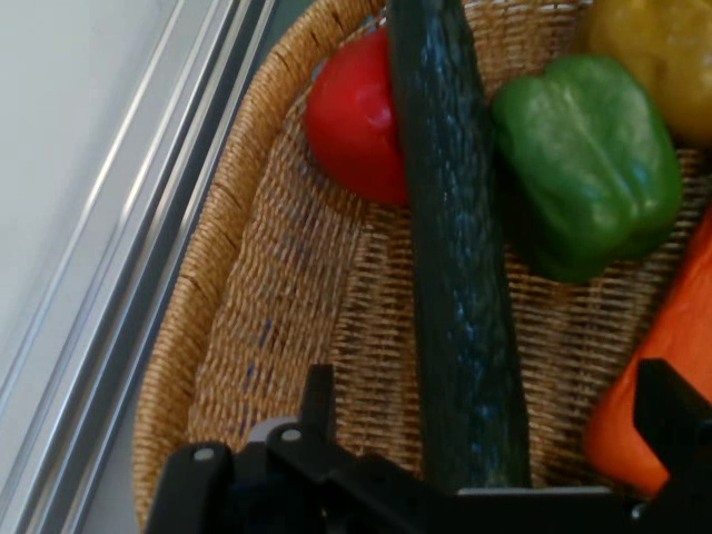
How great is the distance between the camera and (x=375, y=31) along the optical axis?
30.8 cm

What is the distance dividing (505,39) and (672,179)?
0.446 feet

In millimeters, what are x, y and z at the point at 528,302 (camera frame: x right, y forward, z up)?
(76, 299, -16)

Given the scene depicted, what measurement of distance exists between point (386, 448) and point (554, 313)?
0.307 ft

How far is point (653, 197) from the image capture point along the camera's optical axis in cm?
25.2

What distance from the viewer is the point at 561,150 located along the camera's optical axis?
0.833ft

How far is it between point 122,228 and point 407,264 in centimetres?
19.9

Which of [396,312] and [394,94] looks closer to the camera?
[394,94]

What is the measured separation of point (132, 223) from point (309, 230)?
15.1 cm

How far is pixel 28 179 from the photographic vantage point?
0.43 m

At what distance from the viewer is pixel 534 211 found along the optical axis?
0.854 feet

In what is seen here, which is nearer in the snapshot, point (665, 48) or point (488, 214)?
point (488, 214)

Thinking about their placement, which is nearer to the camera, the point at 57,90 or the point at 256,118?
the point at 256,118

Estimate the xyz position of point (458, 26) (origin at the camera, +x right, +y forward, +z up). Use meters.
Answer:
(0.039, 0.257, 0.091)

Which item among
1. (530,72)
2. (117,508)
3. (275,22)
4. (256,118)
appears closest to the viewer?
(256,118)

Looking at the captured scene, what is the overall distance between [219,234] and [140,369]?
177 millimetres

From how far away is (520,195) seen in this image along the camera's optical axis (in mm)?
263

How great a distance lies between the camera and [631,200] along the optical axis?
250mm

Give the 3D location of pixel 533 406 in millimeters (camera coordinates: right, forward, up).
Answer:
(73, 278, -58)

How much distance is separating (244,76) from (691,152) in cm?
32.2

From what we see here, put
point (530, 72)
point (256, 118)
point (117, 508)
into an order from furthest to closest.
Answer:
point (117, 508) > point (530, 72) > point (256, 118)

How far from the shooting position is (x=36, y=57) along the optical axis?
42.5 cm

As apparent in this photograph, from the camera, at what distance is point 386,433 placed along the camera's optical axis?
0.29 meters
